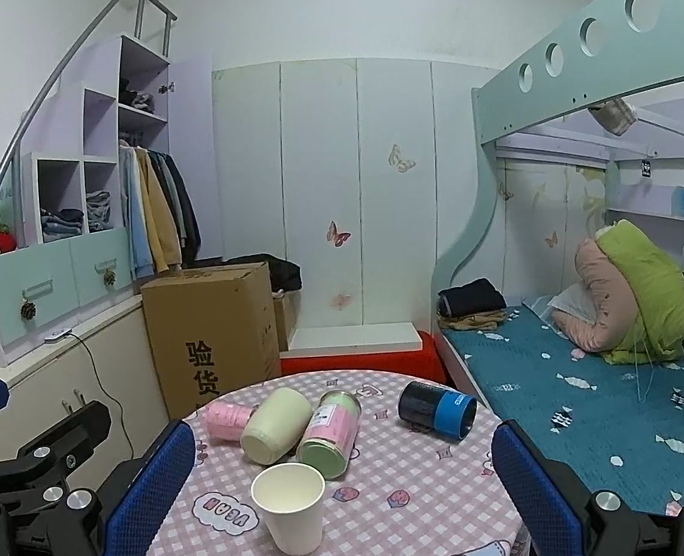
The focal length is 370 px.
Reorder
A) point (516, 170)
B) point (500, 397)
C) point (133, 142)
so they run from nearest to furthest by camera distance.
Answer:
point (500, 397), point (133, 142), point (516, 170)

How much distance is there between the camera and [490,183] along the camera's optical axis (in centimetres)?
186.4

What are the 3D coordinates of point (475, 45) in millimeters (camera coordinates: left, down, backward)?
(-760, -1374, -1740)

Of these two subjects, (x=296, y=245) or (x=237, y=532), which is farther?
(x=296, y=245)

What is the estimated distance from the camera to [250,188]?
1914 millimetres

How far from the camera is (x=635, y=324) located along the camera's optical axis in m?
1.165

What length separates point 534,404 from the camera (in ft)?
3.408

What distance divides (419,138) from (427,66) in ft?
1.457

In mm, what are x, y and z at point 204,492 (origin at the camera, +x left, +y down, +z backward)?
(189, 286, -415)

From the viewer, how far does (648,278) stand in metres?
1.179

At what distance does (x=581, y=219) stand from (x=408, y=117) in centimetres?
119.7

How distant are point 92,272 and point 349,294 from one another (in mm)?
1313

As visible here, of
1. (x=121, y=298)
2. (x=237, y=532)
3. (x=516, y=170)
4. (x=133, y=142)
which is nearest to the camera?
(x=237, y=532)

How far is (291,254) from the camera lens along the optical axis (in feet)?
6.510

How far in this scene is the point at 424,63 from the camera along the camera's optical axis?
1.769 meters

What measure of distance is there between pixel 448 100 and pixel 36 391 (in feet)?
7.131

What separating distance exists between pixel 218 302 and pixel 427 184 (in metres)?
1.246

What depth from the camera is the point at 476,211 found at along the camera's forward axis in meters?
1.898

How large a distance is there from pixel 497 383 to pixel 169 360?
1254mm

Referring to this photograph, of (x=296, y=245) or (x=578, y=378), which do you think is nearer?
(x=578, y=378)

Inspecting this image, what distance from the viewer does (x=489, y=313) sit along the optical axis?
5.683 ft

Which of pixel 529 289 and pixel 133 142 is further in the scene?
pixel 529 289

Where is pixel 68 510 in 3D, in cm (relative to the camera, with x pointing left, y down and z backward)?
(6.5, 5.2, -5.6)
